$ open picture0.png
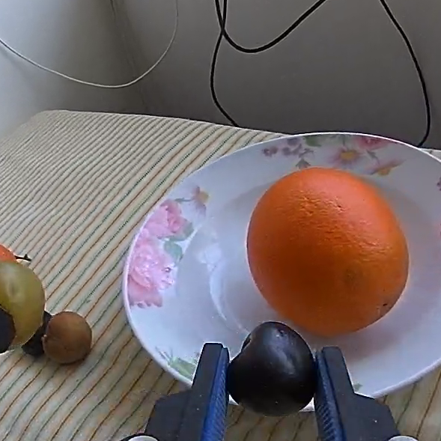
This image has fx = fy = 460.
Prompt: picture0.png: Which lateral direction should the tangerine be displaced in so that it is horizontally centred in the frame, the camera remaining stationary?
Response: Left

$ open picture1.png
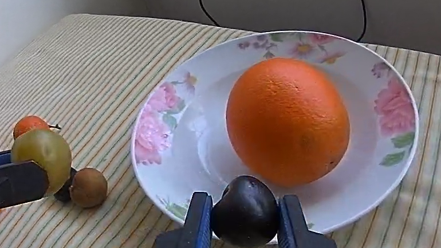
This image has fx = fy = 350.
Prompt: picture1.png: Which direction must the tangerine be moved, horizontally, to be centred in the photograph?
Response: Left

